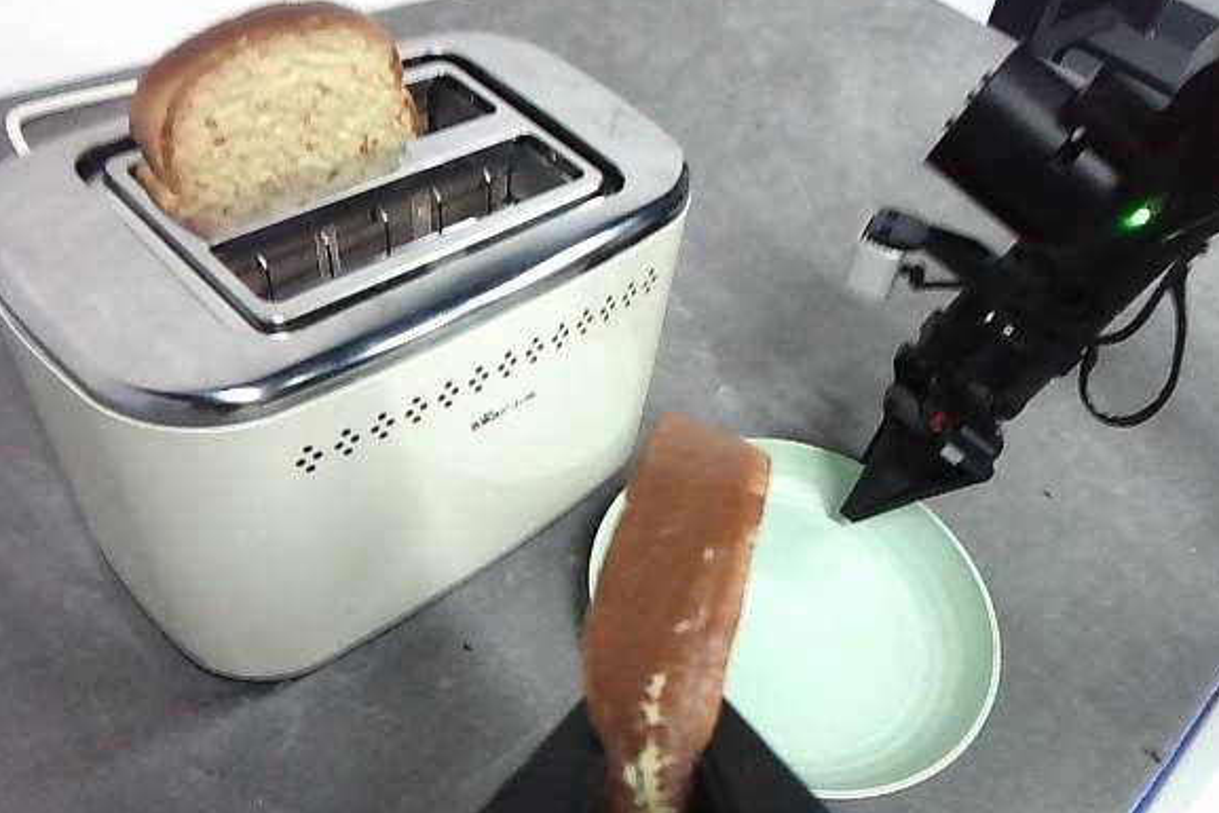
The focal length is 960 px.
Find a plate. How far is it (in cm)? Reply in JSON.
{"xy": [865, 649], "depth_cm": 47.9}
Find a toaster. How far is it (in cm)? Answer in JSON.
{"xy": [311, 414], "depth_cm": 30.1}
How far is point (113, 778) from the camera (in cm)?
38.5
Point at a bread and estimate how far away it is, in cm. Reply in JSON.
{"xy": [279, 108], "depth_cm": 34.4}
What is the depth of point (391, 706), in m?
0.424
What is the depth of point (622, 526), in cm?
11.1
